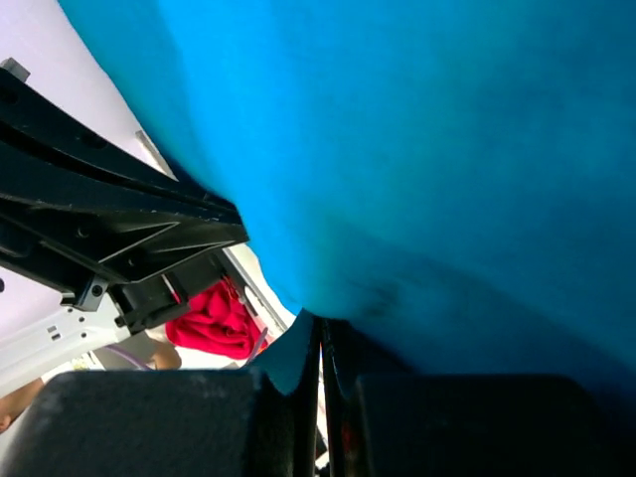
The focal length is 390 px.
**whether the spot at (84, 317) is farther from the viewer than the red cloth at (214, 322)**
No

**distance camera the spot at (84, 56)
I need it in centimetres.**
56.0

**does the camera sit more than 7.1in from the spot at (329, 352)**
No

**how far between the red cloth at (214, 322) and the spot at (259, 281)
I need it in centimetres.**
40.8

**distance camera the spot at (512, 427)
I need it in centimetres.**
3.0

